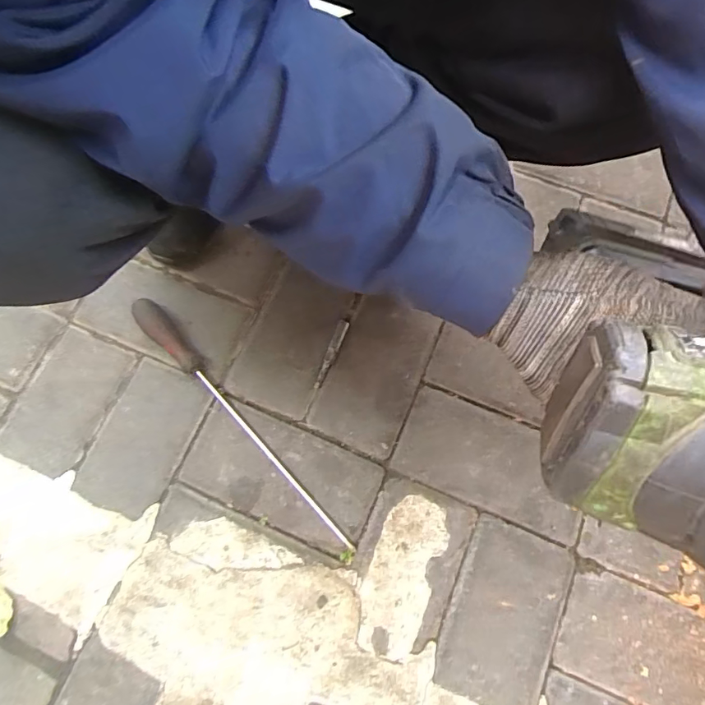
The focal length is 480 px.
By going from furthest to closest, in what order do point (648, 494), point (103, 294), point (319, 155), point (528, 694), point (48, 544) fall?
point (103, 294) → point (48, 544) → point (528, 694) → point (319, 155) → point (648, 494)

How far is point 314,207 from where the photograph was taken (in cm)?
21.5

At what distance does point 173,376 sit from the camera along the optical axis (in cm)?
53.4

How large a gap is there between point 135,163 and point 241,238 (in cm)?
36.3

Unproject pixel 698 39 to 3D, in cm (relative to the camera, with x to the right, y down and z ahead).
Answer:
(12.3, -11.2, 17.0)

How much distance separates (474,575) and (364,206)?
0.391m

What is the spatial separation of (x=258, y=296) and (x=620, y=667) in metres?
0.521

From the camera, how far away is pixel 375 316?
552mm

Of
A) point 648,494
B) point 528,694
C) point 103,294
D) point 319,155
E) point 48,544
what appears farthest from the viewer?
point 103,294

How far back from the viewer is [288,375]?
0.532m

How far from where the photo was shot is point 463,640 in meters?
0.444

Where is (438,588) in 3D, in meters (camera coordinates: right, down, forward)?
(0.083, 0.229, 0.463)

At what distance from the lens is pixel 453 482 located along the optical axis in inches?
19.34

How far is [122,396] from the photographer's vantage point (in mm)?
536

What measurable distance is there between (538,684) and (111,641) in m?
0.397

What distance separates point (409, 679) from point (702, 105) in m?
0.472

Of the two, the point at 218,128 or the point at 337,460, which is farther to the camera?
the point at 337,460

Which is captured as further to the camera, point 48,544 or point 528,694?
point 48,544

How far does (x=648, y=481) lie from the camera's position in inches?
5.65

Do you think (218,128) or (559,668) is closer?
(218,128)

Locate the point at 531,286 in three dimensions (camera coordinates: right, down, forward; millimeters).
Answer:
(80, -30, 214)

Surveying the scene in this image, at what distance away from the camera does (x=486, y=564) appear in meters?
0.464

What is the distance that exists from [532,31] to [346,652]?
19.48 inches
